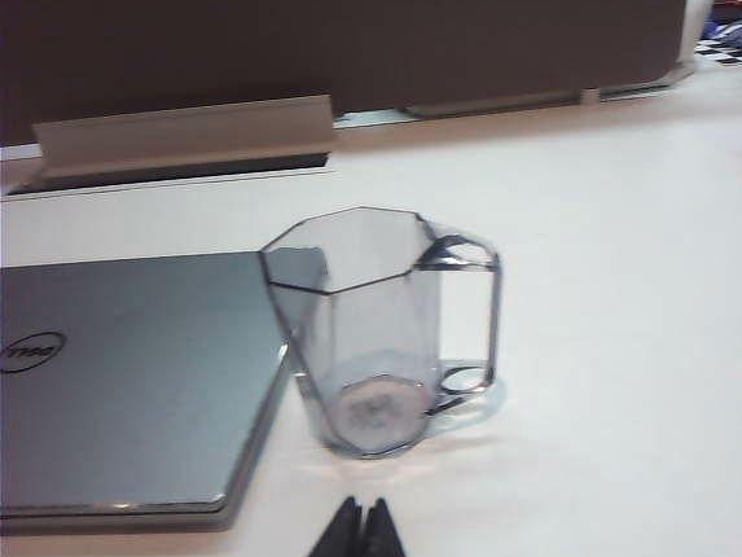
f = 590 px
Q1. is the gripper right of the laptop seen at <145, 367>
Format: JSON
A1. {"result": true}

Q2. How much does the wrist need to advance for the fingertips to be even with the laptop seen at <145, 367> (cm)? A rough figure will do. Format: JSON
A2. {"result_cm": 20}

